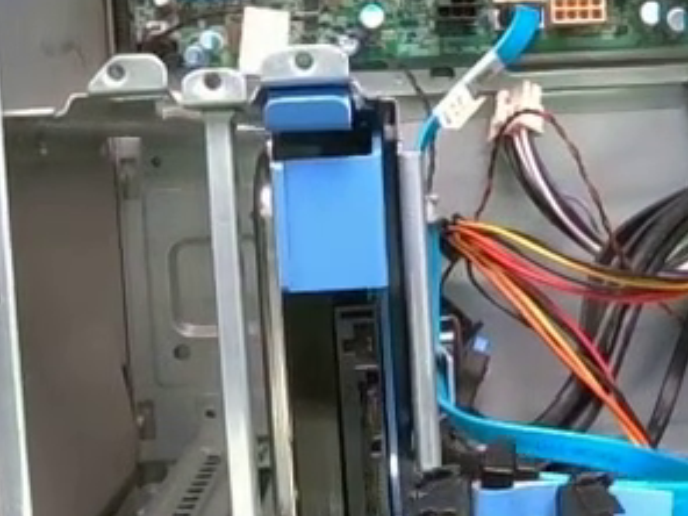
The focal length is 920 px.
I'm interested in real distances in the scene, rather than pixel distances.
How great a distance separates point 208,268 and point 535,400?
0.424 ft

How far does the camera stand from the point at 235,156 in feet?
0.62

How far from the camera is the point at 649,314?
33.2cm

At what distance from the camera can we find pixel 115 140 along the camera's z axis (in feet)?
1.09

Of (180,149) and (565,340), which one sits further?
(180,149)

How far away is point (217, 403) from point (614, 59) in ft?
0.62

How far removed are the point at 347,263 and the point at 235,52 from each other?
0.512ft

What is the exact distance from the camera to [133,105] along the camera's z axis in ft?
0.65

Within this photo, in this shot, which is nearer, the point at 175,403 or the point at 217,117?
the point at 217,117

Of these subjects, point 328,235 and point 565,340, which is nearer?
point 328,235

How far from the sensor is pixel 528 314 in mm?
268

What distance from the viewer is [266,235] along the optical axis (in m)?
0.19

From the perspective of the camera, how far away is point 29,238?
244 millimetres

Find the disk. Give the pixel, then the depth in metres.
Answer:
(331, 201), 0.182 metres

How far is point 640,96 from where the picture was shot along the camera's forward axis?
0.32 m

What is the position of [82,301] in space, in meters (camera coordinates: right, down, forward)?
(-0.079, 0.012, 0.290)

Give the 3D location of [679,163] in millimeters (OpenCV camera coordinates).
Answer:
(123, -34, 325)
